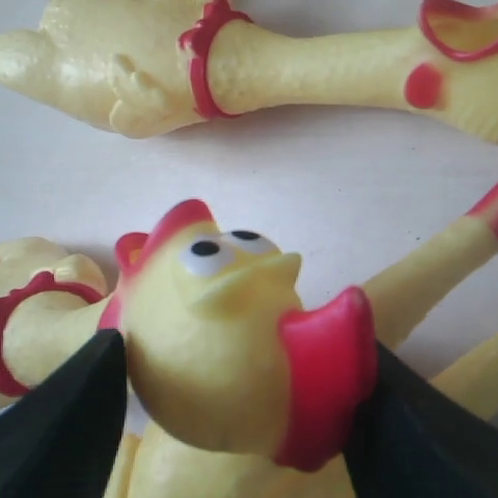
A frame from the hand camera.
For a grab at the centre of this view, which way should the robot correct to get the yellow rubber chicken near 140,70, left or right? Left
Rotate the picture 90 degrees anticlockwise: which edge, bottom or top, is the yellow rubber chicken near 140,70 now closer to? Bottom
